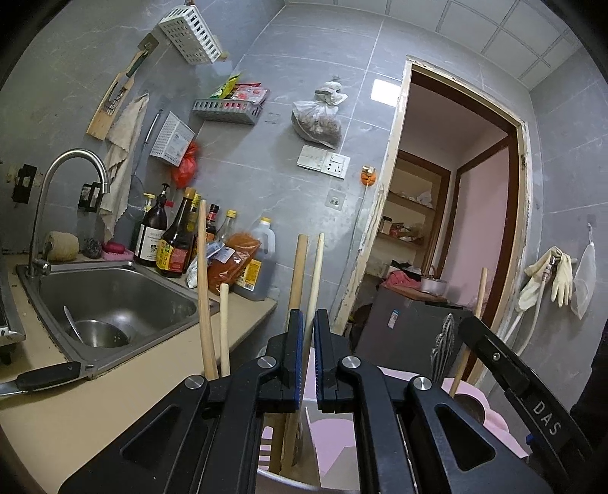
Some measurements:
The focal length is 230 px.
Camera distance of the spot at 235,270? Measure in cm. Just the number.
=> 64.8
Is it the case that the spot at 329,385 is closer to the camera than the spot at 263,121?
=> Yep
What's the camera's distance to the steel sink at 114,296? Measure in cm. Just the number.
=> 47.3
Where in the image do you see an oil jug, and how far from the camera (in cm)?
=> 258,262, 67.5 centimetres
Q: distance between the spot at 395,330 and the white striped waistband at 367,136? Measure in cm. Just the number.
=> Not in the image
